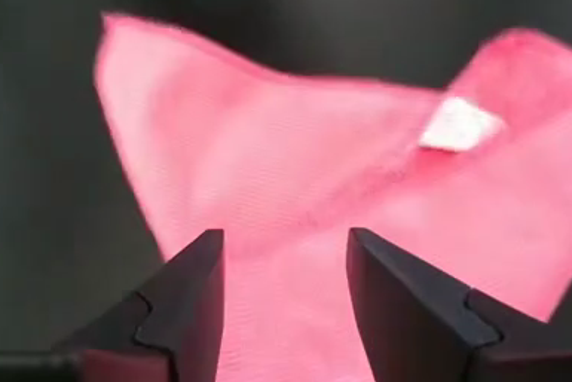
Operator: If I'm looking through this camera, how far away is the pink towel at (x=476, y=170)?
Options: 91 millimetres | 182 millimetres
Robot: 182 millimetres
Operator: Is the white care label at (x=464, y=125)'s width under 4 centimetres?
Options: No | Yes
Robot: Yes
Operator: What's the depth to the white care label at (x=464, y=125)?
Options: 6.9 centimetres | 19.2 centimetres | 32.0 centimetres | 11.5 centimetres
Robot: 19.2 centimetres
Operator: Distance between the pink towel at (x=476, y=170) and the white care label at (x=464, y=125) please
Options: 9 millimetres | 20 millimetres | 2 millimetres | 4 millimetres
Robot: 20 millimetres
